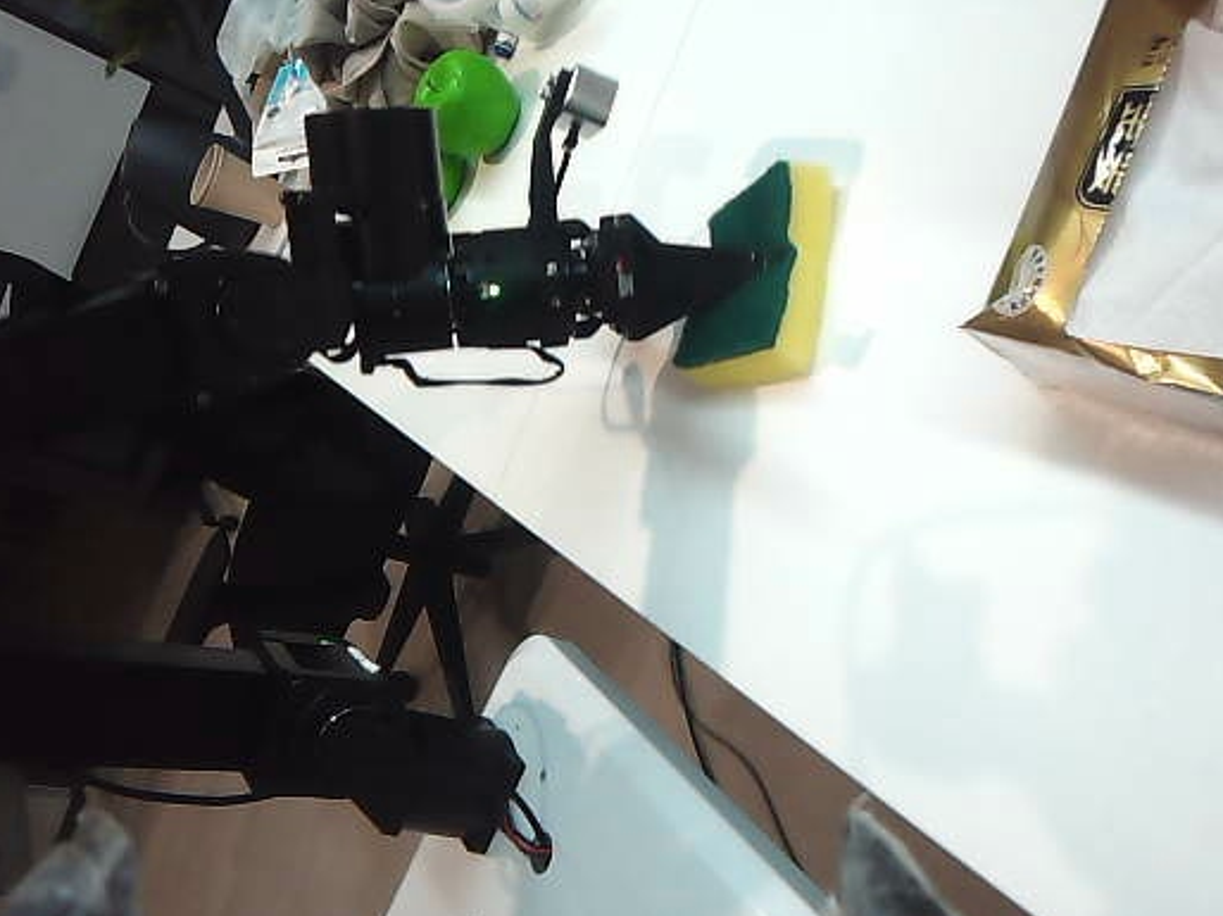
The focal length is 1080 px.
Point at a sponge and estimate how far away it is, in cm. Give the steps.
Location: (757, 336)
Edge pixels: (738, 385), (787, 162)
Size in pixels = √((787 - 738)² + (385 - 162)²) = 228 px
True size ≈ 11.0 cm
Depth = focal length · true size / size in pixels = 1080 · 11.0 / 228 = 52.1 cm
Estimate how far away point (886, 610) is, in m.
0.432
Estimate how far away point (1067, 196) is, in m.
0.346
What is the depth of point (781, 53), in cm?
60.5
